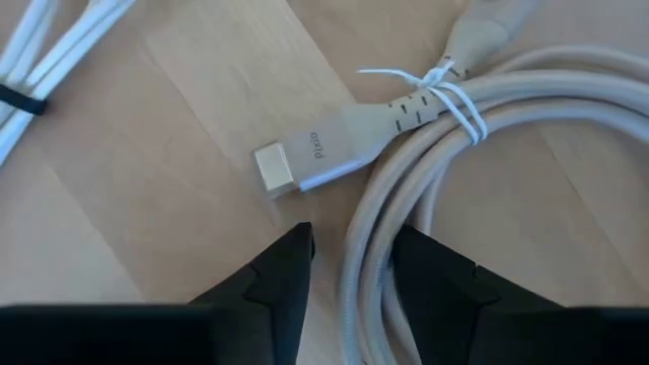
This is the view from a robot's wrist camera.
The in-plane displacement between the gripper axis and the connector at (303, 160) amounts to 1.6 cm left and 2.8 cm up.
